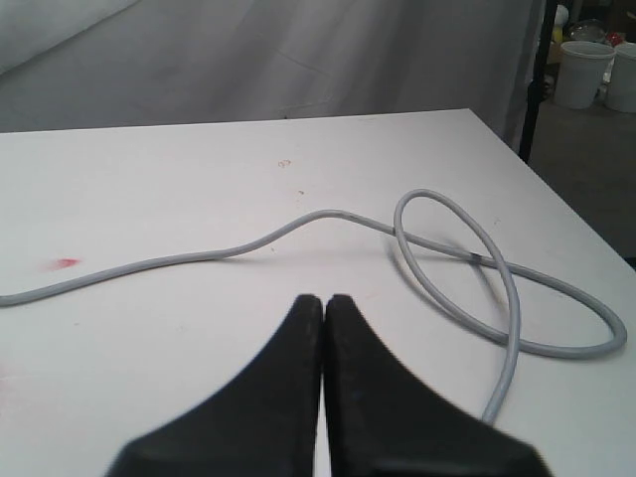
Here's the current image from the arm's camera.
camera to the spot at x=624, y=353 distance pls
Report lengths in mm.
334 mm
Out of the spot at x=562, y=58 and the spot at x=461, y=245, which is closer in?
The spot at x=461, y=245
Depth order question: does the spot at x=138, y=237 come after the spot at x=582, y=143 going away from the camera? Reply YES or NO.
NO
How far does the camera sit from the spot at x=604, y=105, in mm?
2598 mm
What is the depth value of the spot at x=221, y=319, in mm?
361 mm
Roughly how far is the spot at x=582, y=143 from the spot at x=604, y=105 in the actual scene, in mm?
533 mm
